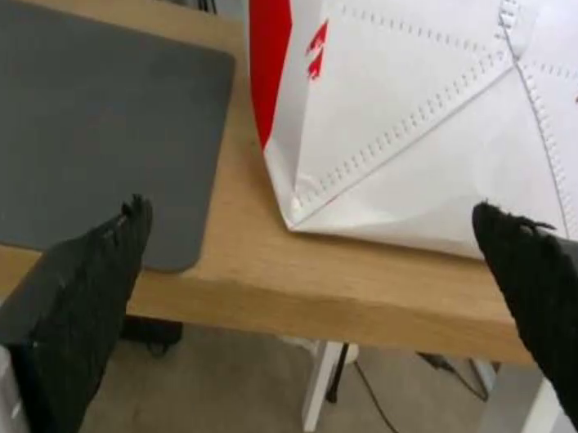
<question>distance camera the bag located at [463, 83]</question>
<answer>8.0 in</answer>
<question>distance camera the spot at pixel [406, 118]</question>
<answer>8.1 in</answer>
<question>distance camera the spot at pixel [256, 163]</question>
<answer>11.2 in</answer>
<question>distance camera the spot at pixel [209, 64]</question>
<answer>18.0 in</answer>
